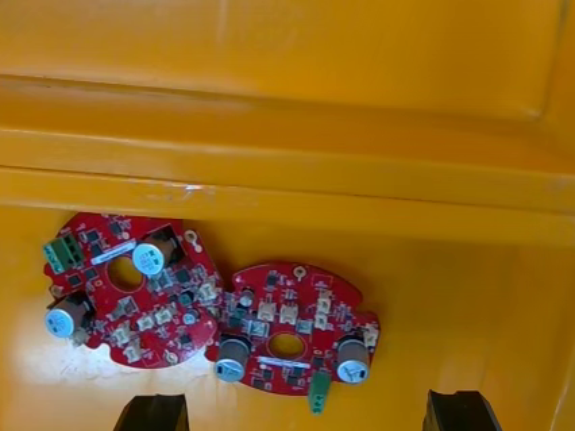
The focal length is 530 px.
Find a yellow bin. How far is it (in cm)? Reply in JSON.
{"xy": [428, 33], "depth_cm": 24.0}
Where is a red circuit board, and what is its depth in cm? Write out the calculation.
Location: (178, 312)
Opposite edges: (51, 285), (222, 299)
Apparent span = √((222 − 51)² + (299 − 285)²) = 172 px
Real span ≈ 8.9 cm
Depth = focal length × real span / apparent span = 530 × 8.9 / 172 = 27.4 cm
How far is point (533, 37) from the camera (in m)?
0.241
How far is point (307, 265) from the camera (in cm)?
26.4
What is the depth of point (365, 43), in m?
0.241
